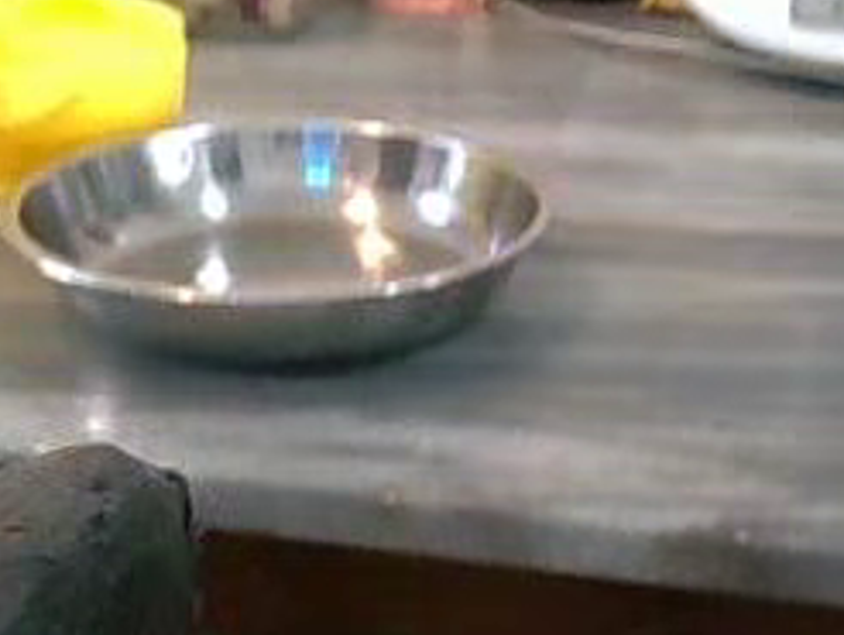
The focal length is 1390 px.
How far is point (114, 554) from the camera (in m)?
0.085
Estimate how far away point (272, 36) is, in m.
0.703
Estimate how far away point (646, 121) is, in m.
0.600
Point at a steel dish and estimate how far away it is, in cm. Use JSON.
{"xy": [276, 231], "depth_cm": 43.6}
